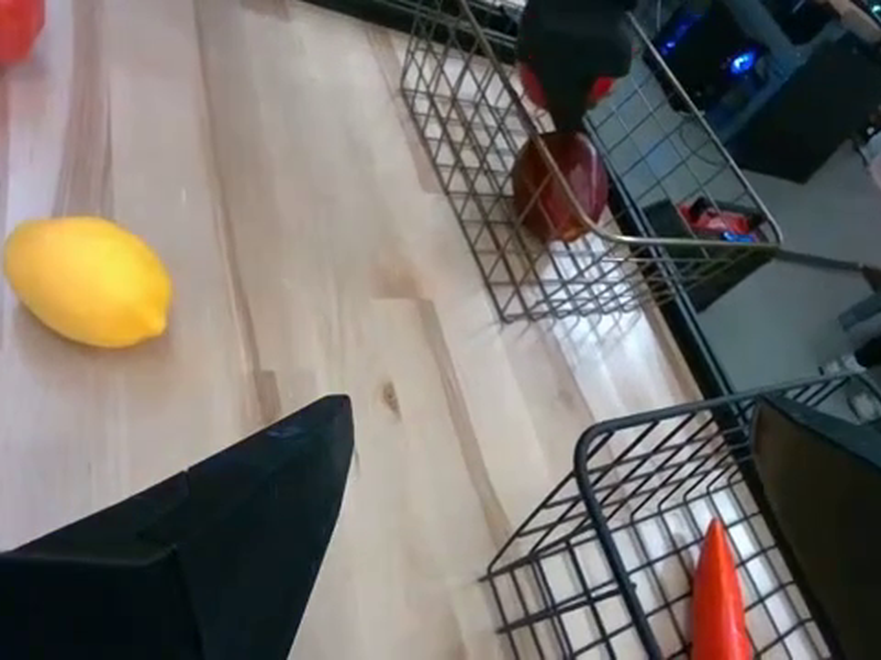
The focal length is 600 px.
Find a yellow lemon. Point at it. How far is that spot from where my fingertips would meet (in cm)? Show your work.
Where the fingertips would meet: at (570, 429), depth ≈ 10.9 cm
Yellow lemon: at (83, 268), depth ≈ 24.4 cm
Ahead = object depth − fingertip depth = 24.4 − 10.9 = 13.5 cm
Right of the fingertips ≈ -18.7 cm
Down from the fingertips ≈ -4.3 cm
Total distance = √(ahead² + right² + down²) = √(13.5² + (-18.7)² + (-4.3)²) = 23.5 cm
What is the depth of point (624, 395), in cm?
45.1
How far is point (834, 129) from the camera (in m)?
3.25
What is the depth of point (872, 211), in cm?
394.7
